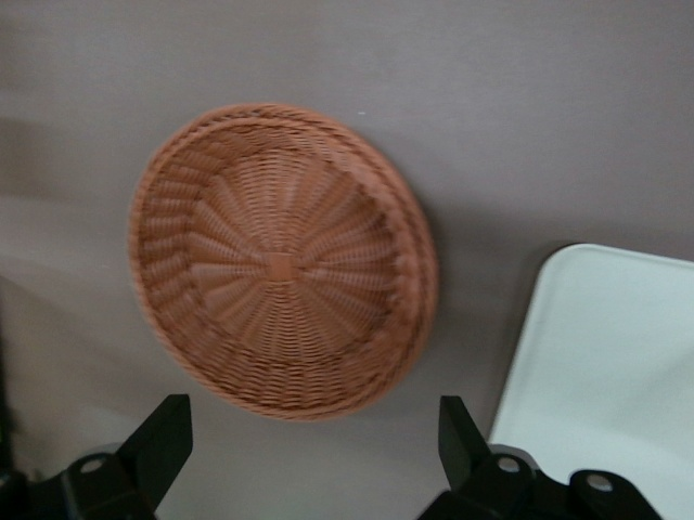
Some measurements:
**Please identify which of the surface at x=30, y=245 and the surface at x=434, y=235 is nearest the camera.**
That's the surface at x=434, y=235.

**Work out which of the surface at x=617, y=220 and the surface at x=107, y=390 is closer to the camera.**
The surface at x=617, y=220, I think.

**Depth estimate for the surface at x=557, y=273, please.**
Looks like 36.1 cm.

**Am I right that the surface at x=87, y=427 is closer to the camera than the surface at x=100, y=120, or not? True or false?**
false

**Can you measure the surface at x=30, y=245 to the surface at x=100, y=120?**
Around 19.0 cm.

